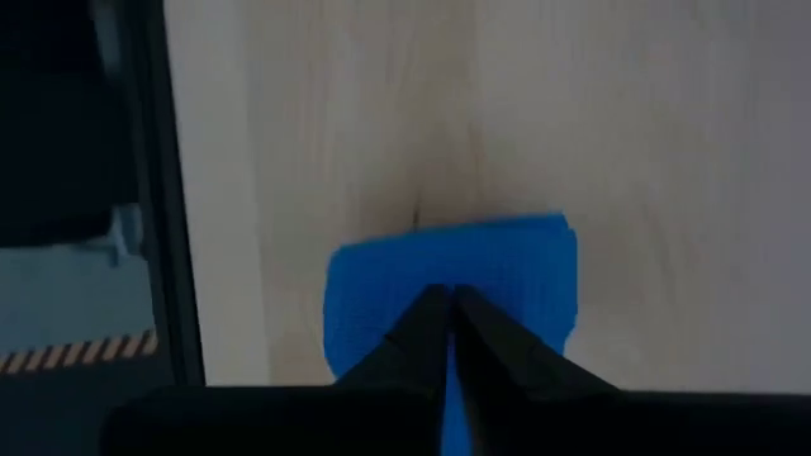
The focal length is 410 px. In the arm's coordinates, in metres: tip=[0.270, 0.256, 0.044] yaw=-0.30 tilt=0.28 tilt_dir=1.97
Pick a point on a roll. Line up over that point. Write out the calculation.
Roll: at (380, 274)
Where the gripper would land: (460, 263)
Offset right in the image ~ -0.019 m
Offset up in the image ~ 0.006 m, ignoring height (the point only appears below the landing spot because of the viewpoint)
Image right, in the arm's axes = (cos(yaw), sin(yaw)) = (cos(-0.30), sin(-0.30)) = (0.955, -0.296)
Image up, in the arm's axes = (-sin(yaw), cos(yaw)) = (0.296, 0.955)
Move = offset right * image right + offset up * image up = -0.019 * (0.955, -0.296) + 0.006 * (0.296, 0.955) = (-0.016, 0.011) m
Goal = tip + move = (0.270, 0.256) + (-0.016, 0.011) = (0.254, 0.267) m
Length of the move = sqrt((-0.016)**2 + 0.011**2) = 0.019 m
Lined up before the move (within 0.02 m)? 0.019 < 0.02, so yes
